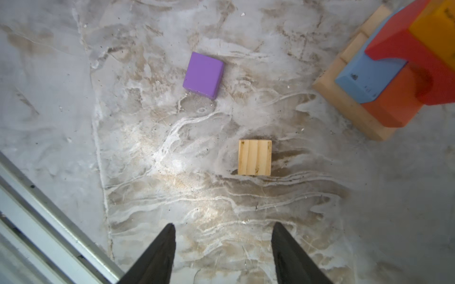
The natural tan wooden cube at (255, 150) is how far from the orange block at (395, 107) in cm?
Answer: 11
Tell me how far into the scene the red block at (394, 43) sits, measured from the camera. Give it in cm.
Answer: 10
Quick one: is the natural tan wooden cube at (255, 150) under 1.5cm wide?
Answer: no
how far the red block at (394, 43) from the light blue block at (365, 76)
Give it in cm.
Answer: 2
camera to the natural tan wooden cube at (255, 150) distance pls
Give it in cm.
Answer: 14
